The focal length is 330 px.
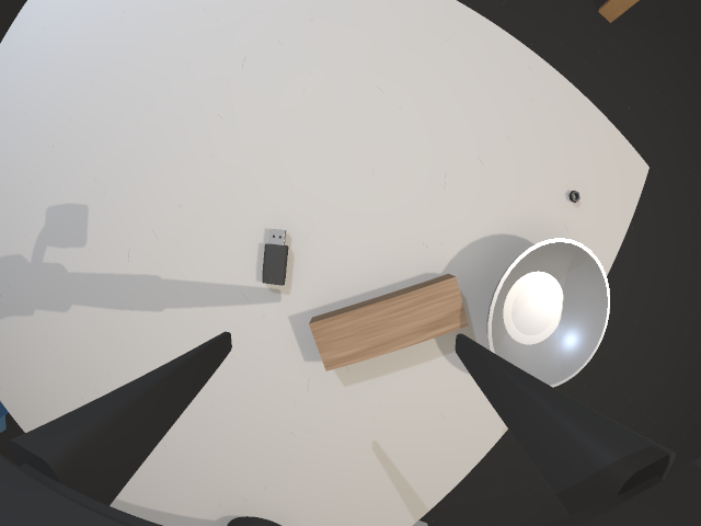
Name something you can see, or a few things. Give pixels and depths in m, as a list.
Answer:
- bowl (550, 310): 0.253 m
- block (389, 322): 0.238 m
- nut (572, 196): 0.243 m
- USB stick (275, 259): 0.247 m

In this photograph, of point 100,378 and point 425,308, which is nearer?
point 425,308

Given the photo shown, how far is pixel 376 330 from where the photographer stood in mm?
239

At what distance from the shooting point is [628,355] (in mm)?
1170

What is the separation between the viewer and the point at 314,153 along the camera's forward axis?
0.249m

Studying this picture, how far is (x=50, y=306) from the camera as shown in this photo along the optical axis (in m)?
0.264

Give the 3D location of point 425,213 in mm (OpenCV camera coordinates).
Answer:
(59, -40, 252)

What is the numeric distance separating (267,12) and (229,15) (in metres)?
0.040

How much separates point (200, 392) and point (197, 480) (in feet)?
0.402

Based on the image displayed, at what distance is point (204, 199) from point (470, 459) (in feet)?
1.146

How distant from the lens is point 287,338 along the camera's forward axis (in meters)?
0.261

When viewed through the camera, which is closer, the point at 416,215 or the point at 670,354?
the point at 416,215

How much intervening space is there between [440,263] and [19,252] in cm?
49.3

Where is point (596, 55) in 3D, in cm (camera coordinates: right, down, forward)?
(121.8, -102.8, 105.3)

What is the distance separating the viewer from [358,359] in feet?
0.790

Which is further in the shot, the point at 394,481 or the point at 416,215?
the point at 394,481

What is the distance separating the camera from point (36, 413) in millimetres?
279

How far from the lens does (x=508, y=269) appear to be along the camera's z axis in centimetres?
21.6
